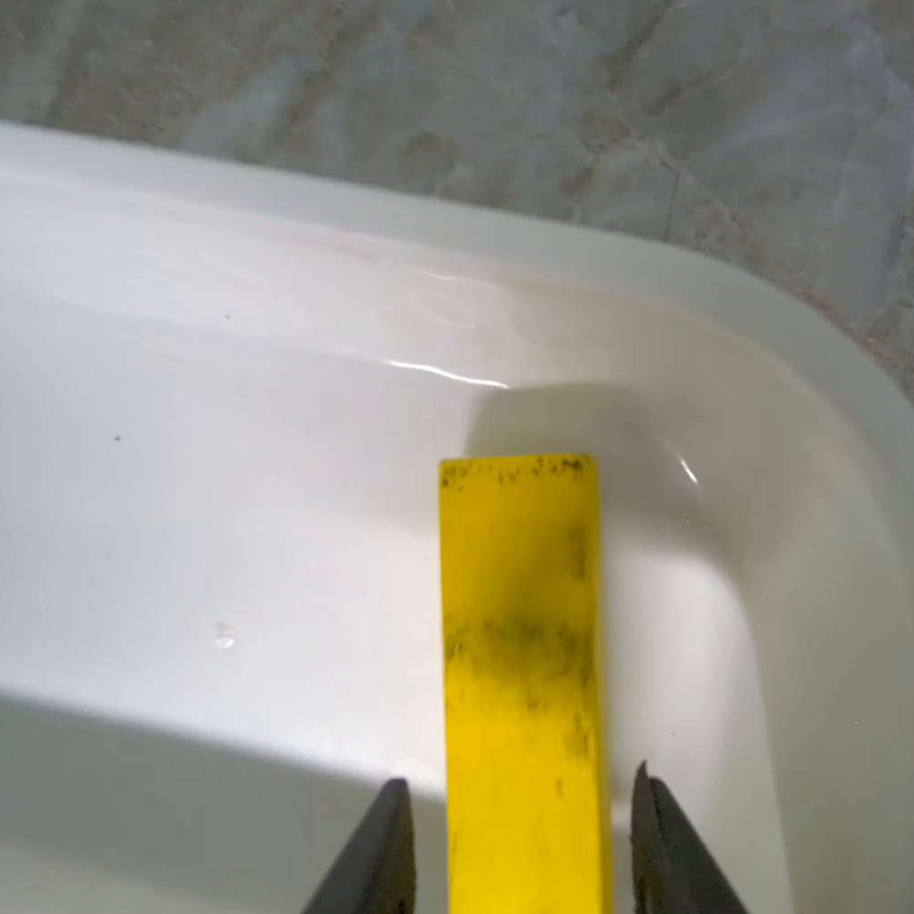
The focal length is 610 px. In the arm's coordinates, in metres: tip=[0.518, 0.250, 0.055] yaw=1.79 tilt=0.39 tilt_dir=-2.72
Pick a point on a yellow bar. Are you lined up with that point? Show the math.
Yellow bar: pixel (524, 646)
Spot straight below the gripper: (518, 762)
Offset right in the picture ~ 0.000 m
Offset up in the picture ~ 0.019 m
Picture right, in the arm's axes = (cos(yaw), sin(yaw)) = (cos(1.79), sin(1.79)) = (-0.217, 0.976)
Picture up, in the arm's axes = (-sin(yaw), cos(yaw)) = (-0.976, -0.217)
Move = offset right * picture right + offset up * picture up = 0.000 * (-0.217, 0.976) + 0.019 * (-0.976, -0.217) = (-0.019, -0.004) m
New position = tip + move = (0.518, 0.250) + (-0.019, -0.004) = (0.499, 0.246) m
Distance to move = sqrt((-0.019)**2 + (-0.004)**2) = 0.019 m
Lined up (within 0.02 m)? 0.019 < 0.02, so yes
